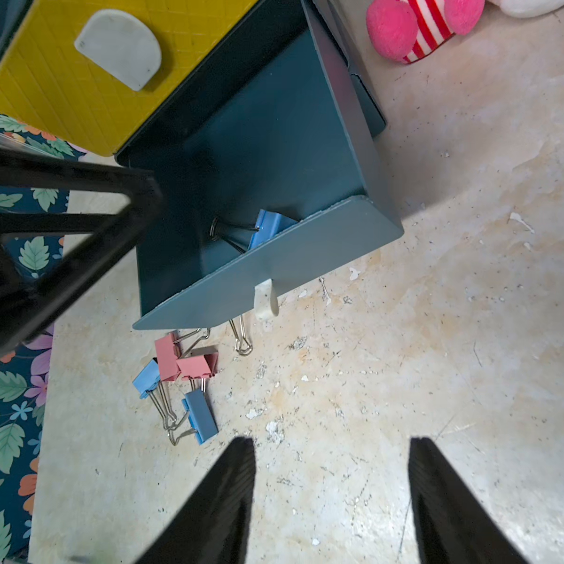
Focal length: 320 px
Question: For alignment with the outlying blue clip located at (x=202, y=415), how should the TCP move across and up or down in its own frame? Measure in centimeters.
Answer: It's 13.5 cm left and 19.0 cm down in the gripper's frame.

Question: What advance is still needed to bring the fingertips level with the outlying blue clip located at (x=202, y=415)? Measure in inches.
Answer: Something like 7.0 in.

